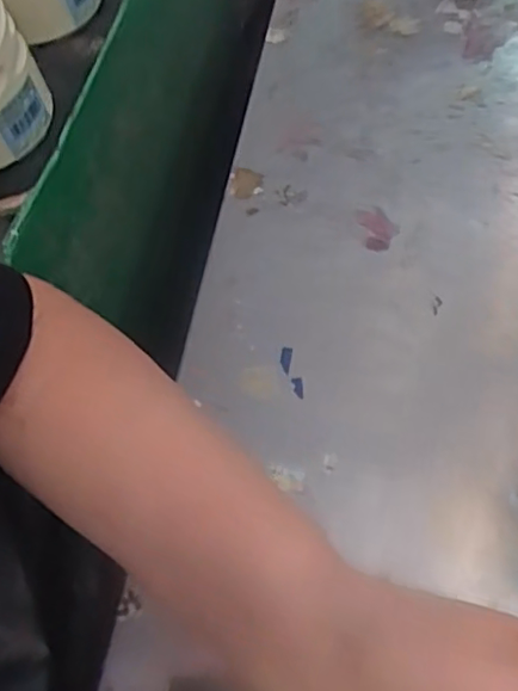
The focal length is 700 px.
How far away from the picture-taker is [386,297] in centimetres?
49.1

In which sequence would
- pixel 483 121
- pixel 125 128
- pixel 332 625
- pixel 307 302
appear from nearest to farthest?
pixel 332 625, pixel 307 302, pixel 483 121, pixel 125 128

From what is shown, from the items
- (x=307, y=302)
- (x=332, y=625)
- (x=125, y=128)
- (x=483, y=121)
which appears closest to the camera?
(x=332, y=625)

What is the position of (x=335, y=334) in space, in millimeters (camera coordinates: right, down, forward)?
(53, -8, 481)

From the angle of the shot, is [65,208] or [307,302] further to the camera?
[65,208]

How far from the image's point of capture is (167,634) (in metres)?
0.408

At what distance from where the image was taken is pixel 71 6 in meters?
0.580

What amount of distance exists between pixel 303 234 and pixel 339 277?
0.152 ft

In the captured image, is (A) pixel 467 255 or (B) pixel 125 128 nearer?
(A) pixel 467 255

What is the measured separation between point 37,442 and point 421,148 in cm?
38.1

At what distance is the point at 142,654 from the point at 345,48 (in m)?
0.495

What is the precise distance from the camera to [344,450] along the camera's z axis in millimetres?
443

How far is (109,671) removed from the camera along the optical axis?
0.396 metres

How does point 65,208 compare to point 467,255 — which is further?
point 65,208

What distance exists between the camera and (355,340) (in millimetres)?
478

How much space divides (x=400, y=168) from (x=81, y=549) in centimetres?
35.9

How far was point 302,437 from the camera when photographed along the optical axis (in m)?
0.447

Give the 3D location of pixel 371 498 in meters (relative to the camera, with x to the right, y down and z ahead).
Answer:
(0.069, 0.093, 0.429)

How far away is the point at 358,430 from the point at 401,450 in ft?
0.098

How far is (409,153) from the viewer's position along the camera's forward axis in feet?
1.805

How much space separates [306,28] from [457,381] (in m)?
0.352

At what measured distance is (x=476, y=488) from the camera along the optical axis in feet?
1.402

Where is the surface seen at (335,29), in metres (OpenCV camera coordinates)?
(0.069, -0.283, 0.609)
